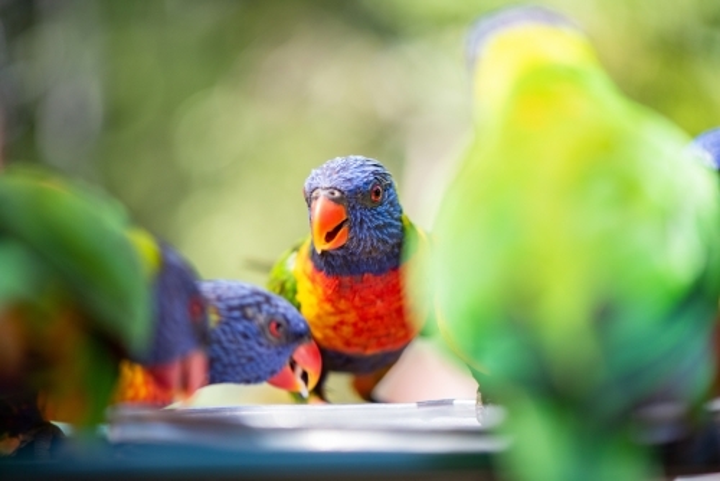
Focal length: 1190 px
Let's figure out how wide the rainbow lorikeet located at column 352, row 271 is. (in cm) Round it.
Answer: About 8 cm.
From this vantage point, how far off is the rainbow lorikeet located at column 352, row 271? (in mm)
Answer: Looks like 745 mm.
